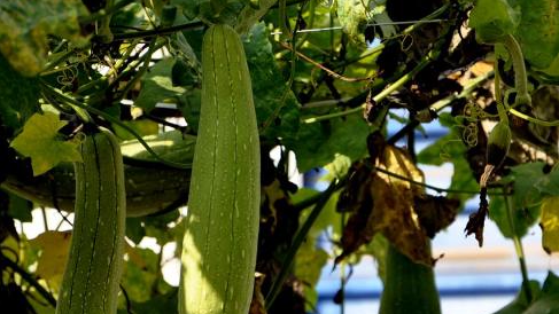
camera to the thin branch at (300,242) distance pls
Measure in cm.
223.6 cm
